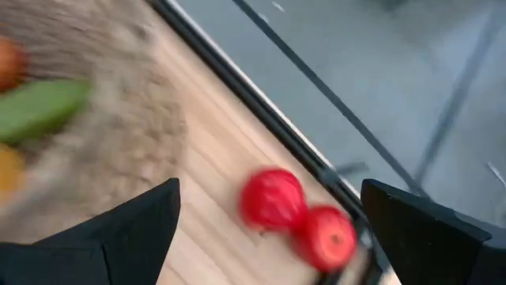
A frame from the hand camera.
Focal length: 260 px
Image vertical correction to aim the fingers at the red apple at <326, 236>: down
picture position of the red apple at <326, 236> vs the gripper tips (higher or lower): lower
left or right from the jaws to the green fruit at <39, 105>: left
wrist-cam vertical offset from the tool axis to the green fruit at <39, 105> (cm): up 0.4
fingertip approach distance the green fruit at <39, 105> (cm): 15.2
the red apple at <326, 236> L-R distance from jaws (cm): right 7.6
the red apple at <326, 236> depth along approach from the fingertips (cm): 14.5
